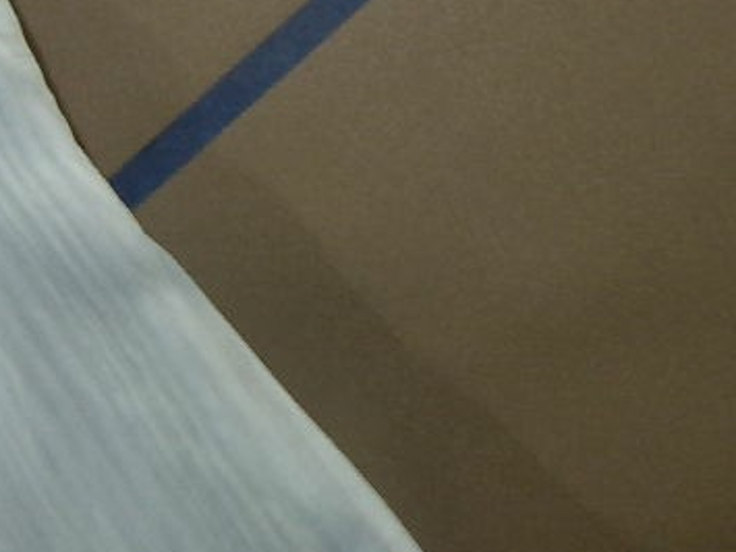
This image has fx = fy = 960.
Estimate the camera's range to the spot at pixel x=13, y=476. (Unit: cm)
about 20.0 centimeters
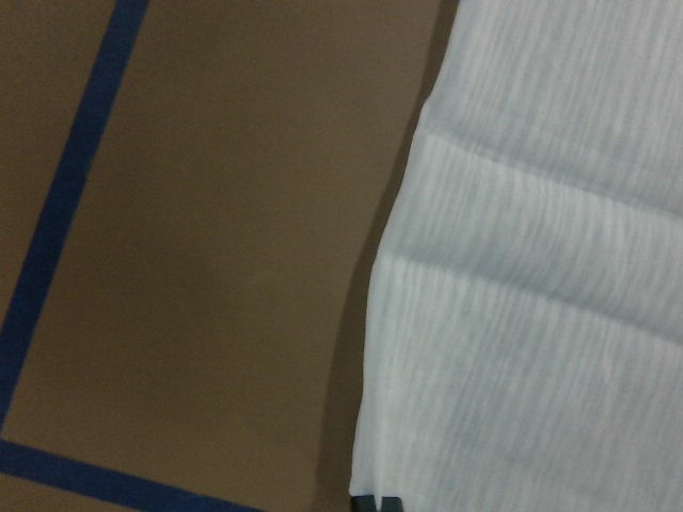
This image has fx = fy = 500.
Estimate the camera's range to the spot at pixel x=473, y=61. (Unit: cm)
about 16.8 centimeters
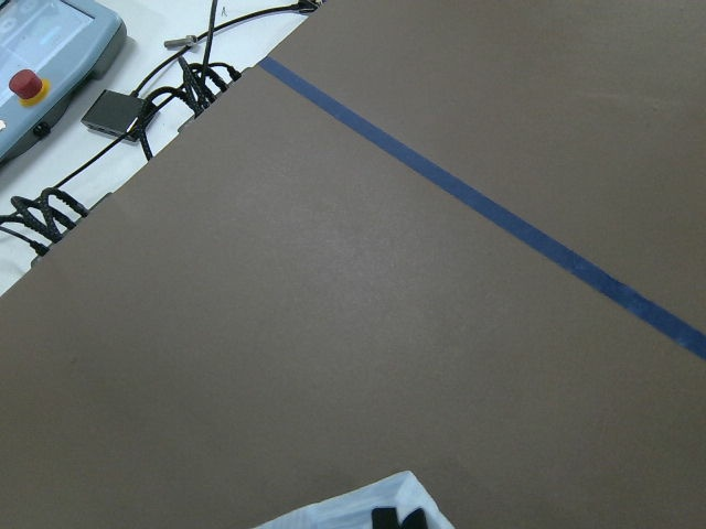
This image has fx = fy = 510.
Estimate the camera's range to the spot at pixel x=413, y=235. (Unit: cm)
about 27.2 centimeters
